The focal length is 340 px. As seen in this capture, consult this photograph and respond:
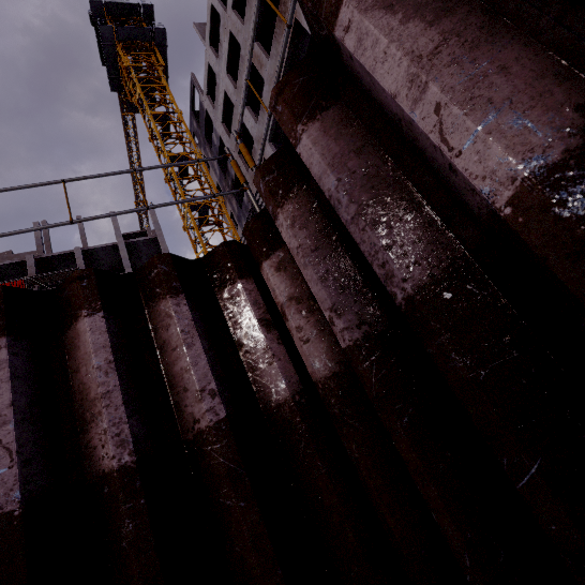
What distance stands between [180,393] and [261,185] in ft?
4.43

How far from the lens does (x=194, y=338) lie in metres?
2.13

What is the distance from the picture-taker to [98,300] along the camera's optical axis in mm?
2094

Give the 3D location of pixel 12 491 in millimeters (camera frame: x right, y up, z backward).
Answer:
(-1294, -918, -1524)

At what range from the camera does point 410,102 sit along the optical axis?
104 cm

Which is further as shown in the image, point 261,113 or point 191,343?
point 261,113

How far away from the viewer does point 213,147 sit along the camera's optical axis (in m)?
31.7

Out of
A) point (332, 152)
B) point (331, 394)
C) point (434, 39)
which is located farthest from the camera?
point (331, 394)

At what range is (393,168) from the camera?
133 centimetres

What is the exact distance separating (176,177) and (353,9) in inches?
969

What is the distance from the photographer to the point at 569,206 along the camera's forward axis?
0.77 meters

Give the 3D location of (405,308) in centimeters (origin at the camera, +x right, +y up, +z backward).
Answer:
(41, -6, -127)

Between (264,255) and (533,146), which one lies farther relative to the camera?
(264,255)

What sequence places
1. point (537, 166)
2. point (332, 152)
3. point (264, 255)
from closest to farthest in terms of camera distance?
1. point (537, 166)
2. point (332, 152)
3. point (264, 255)

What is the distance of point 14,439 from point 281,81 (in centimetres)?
220

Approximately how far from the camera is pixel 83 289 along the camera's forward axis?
6.90 ft

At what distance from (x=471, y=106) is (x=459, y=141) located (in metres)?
0.08

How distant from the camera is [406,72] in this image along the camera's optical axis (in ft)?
3.36

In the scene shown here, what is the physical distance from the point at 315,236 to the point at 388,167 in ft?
1.90

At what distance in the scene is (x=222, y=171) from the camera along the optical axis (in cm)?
3129

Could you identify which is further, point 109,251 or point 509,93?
point 109,251

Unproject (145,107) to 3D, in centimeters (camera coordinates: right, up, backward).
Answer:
(-1195, 1496, -2708)

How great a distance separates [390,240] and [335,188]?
348mm
